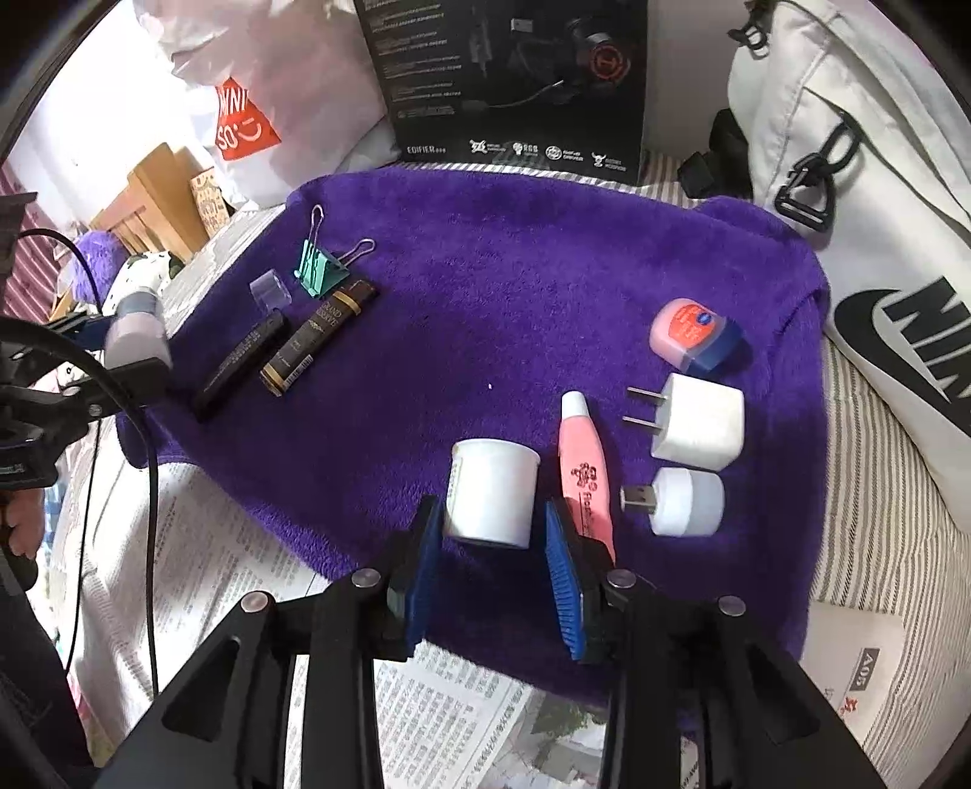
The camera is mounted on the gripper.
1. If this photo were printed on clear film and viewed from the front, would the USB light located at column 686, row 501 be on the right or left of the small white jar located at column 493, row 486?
right
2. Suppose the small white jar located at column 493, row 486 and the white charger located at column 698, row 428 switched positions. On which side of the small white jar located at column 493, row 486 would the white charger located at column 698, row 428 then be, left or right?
left
